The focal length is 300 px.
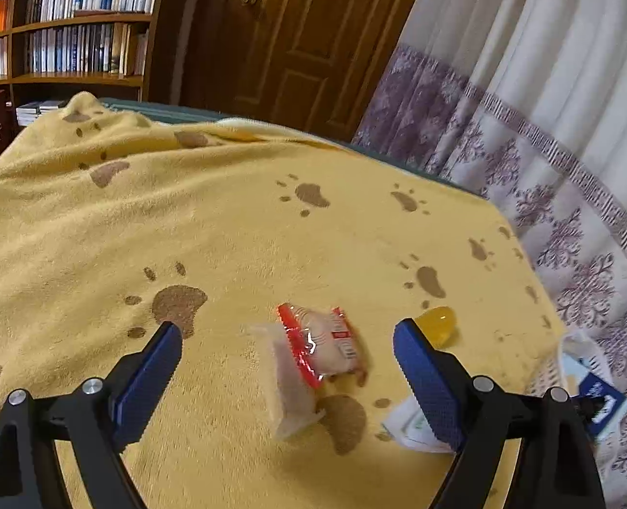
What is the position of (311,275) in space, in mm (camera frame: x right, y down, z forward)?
(-2, 19, 261)

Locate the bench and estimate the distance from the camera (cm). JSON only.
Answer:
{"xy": [106, 237], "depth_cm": 19.8}

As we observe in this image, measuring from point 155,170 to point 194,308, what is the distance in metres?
0.152

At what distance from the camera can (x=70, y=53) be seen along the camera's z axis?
0.699 meters

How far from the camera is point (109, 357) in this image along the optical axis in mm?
152

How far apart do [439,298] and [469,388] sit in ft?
0.794

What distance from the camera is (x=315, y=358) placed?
17.4cm

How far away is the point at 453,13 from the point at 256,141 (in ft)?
2.619

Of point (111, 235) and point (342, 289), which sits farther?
point (342, 289)

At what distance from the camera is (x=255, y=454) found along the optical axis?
0.151 m

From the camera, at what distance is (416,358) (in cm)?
9.5

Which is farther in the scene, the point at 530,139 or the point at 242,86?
the point at 242,86

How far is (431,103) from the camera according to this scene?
80.7cm

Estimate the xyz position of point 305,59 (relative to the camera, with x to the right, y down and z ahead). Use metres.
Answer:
(-0.018, -0.788, 1.028)

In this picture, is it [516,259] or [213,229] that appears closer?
[213,229]

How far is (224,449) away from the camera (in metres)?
0.147

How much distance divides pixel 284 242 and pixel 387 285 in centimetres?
10.7

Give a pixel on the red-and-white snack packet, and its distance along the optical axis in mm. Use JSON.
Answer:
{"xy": [322, 344], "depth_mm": 182}

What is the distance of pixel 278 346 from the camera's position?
0.184m
